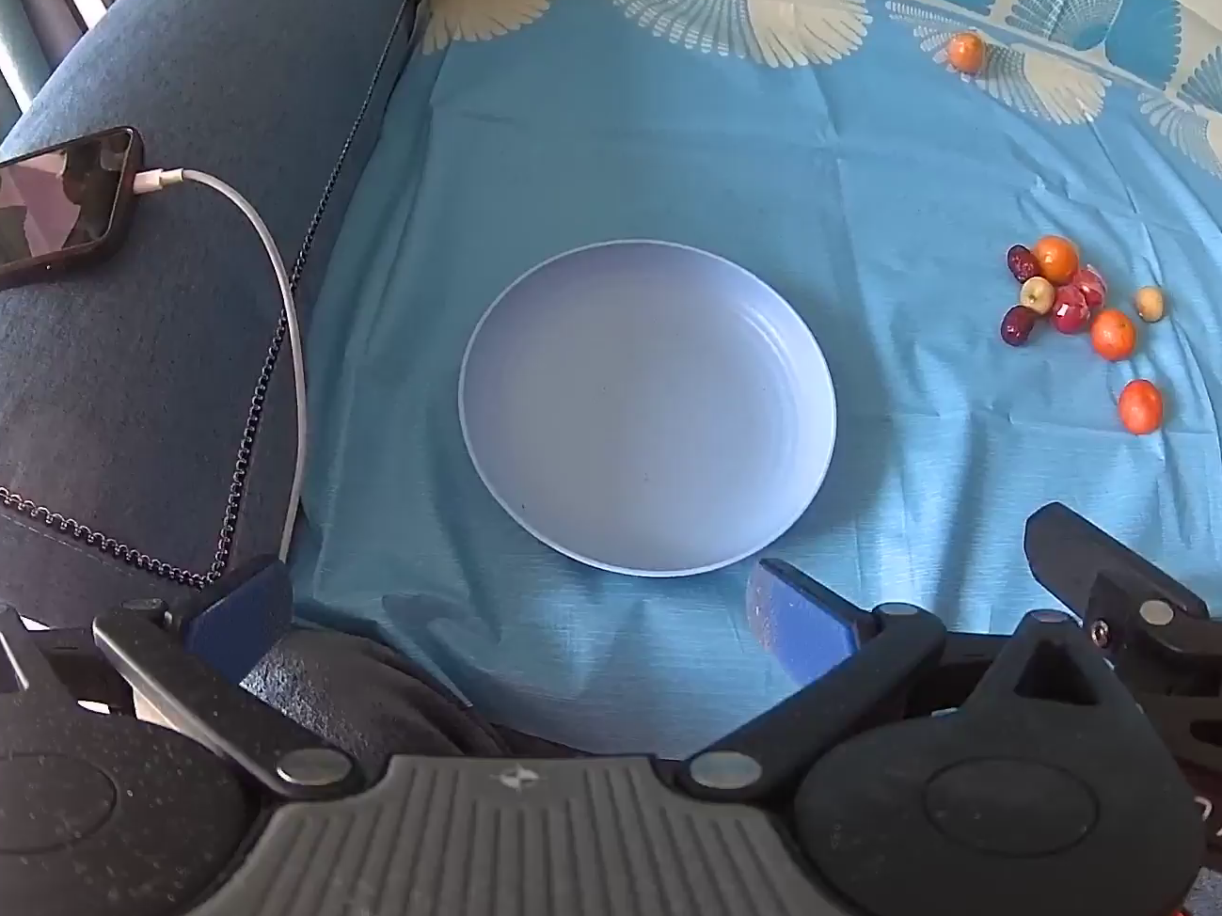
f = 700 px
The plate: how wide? 7.9 in
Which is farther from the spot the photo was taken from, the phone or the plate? The plate
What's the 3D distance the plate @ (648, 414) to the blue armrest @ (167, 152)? 11.1 in
